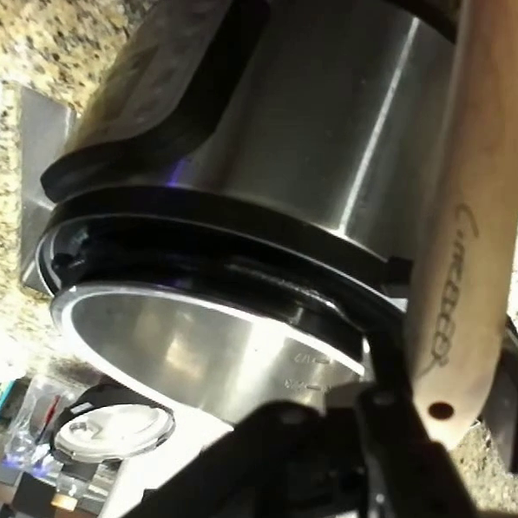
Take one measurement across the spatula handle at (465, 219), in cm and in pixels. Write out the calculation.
True span ~ 2.0 cm
Endpoints: (432, 215), (516, 226)
Span in pixels = sqrt((516 - 432)**2 + (226 - 215)**2) = 85 px
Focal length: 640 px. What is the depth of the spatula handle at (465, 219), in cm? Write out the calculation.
Depth = focal length * true span / span in pixels = 640 * 2.0 / 85 = 15.1 cm
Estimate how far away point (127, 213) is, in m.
0.26
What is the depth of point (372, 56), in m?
0.30
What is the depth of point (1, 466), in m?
2.23
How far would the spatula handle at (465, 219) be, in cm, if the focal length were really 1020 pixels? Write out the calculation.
Depth = focal length * true span / span in pixels = 1020 * 2.0 / 85 = 24.0 cm
